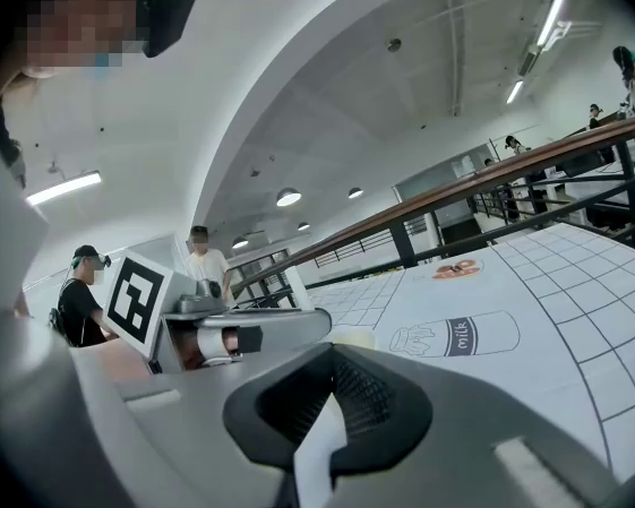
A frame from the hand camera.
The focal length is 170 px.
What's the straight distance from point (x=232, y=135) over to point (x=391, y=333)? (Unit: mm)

Around 1638 mm.

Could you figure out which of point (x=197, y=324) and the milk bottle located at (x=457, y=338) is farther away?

The milk bottle located at (x=457, y=338).

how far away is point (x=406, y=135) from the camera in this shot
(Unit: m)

Around 3.38 m.

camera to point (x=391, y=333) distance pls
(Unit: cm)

Around 27 cm.

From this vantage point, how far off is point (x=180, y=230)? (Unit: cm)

Around 262 cm.

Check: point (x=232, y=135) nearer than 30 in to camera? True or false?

False.

